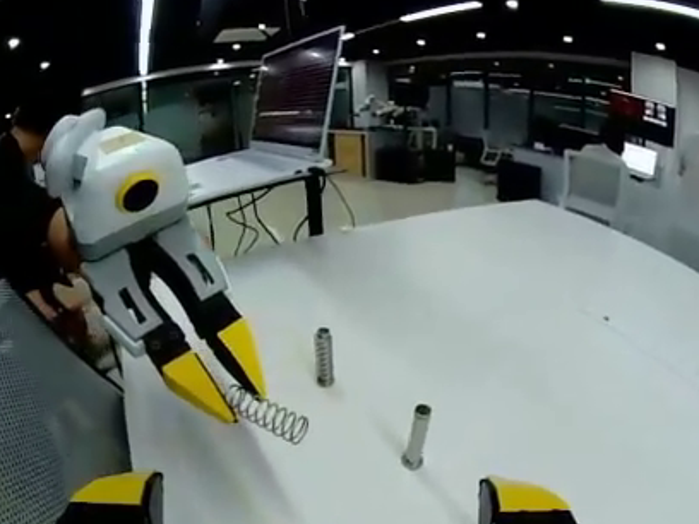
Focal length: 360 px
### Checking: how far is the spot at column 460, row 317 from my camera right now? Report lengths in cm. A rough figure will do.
44 cm

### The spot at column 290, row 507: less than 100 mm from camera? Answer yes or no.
no

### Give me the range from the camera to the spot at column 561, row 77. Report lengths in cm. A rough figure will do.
414 cm

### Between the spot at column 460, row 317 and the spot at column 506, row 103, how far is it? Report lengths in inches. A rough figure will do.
212 in

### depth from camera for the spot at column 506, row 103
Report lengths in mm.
4681 mm

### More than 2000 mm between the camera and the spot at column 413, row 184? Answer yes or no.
yes

